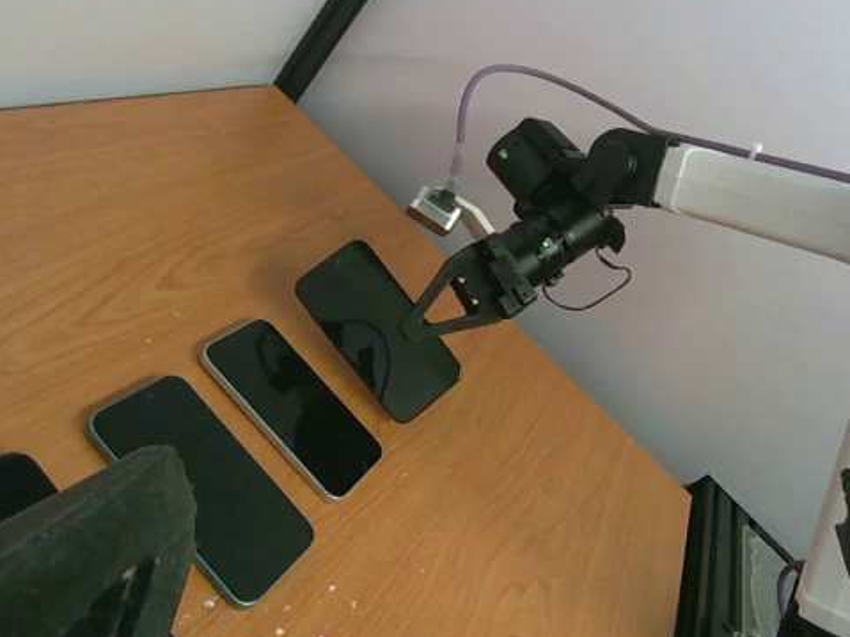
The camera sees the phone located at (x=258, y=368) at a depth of 51.2 cm.
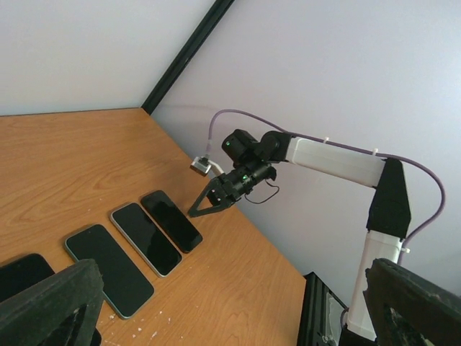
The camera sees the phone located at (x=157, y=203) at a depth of 59.1 cm.
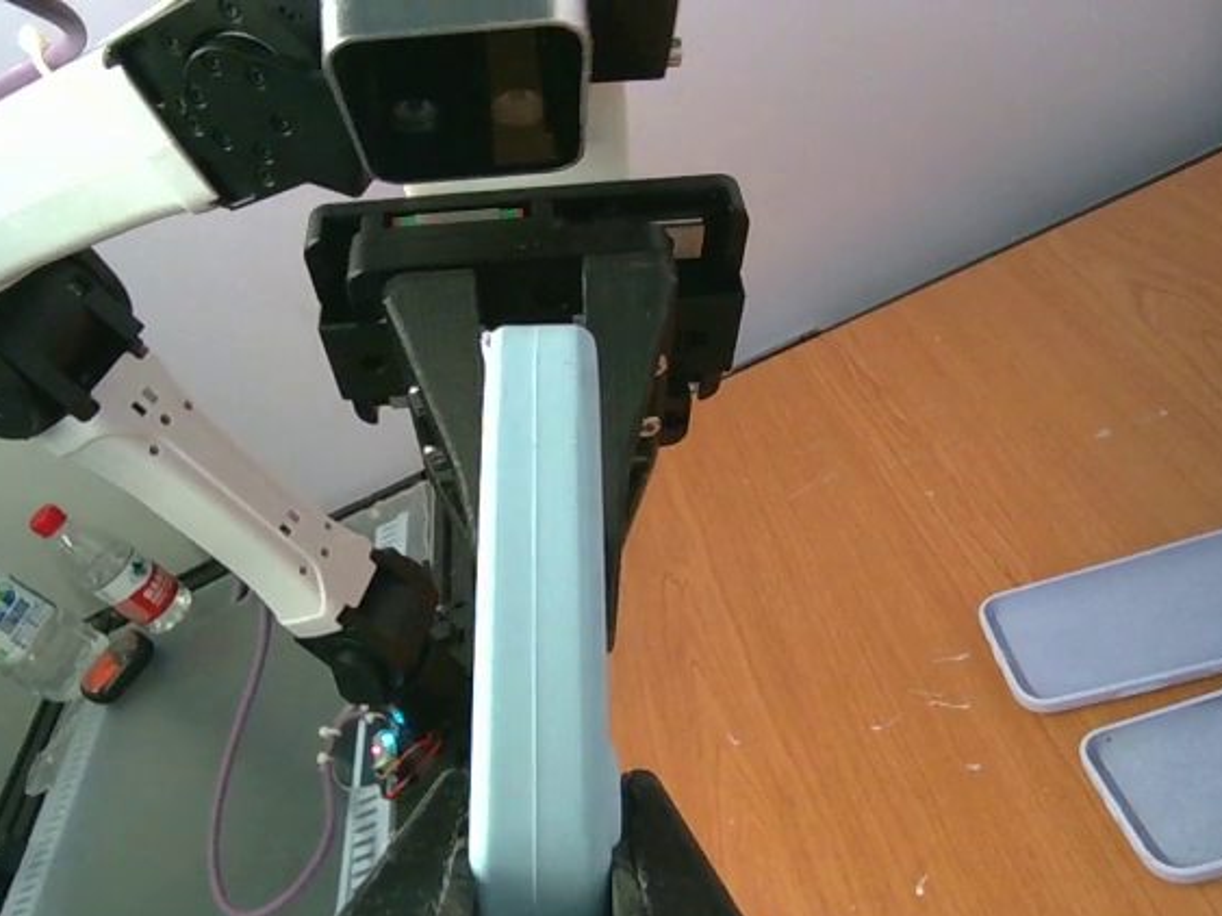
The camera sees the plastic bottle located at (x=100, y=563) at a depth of 85.3 cm.
